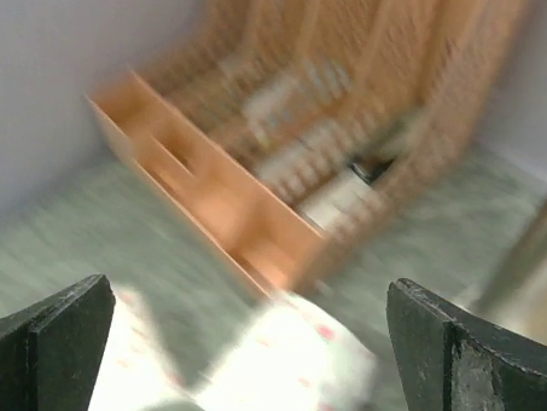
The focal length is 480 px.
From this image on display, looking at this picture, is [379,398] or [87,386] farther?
[379,398]

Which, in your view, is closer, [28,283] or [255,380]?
[255,380]

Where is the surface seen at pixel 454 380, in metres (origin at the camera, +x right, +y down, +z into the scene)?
(0.039, 0.037, 0.100)

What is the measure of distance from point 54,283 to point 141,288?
0.098 m

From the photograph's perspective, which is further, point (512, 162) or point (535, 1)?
point (512, 162)

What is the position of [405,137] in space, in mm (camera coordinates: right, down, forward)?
(151, -78, 552)

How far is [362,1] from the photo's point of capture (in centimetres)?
55.6

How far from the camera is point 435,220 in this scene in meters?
0.547

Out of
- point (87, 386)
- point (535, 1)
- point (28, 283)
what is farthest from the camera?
point (28, 283)

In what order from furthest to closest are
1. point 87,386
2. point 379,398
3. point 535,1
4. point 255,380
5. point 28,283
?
point 28,283 → point 535,1 → point 379,398 → point 255,380 → point 87,386

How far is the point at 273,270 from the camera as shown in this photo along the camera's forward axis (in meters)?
0.512

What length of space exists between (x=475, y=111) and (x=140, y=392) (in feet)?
1.435

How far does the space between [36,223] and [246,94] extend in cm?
30.4

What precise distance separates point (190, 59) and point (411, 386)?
0.575m

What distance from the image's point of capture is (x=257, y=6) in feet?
1.828

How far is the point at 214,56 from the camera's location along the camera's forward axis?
65.3 cm

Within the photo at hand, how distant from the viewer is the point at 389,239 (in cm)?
53.4

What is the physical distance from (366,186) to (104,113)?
1.066ft

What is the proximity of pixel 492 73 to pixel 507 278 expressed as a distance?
242 millimetres

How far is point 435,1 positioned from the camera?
0.497 meters

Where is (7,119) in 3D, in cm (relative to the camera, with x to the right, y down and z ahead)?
(-28.7, -9.3, 50.9)

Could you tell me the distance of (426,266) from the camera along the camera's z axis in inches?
20.16

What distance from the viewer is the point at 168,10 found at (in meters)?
0.587
